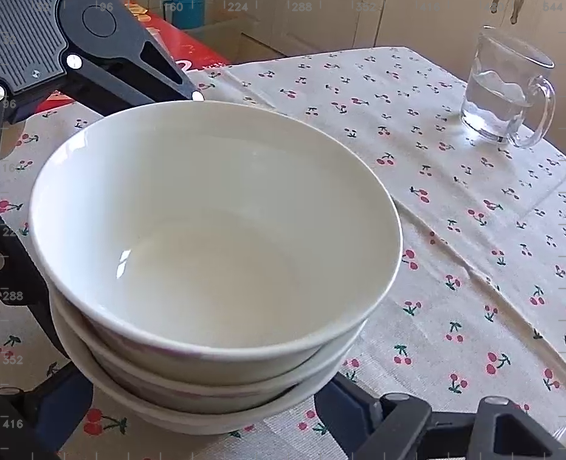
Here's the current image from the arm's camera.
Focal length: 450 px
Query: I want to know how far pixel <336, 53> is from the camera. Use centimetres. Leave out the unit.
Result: 49.2
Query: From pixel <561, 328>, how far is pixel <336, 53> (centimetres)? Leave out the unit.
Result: 37.4
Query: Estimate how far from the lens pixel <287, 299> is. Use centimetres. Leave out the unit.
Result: 14.5
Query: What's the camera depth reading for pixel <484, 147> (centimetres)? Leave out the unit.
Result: 40.2
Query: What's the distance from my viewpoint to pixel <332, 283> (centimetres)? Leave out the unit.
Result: 13.8
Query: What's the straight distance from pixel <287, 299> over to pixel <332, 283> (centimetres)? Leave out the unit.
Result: 1.6
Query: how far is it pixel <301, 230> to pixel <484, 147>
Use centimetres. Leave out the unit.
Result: 32.2
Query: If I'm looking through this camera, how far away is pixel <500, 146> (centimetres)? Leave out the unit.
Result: 41.3
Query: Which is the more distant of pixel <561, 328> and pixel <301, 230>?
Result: pixel <561, 328>
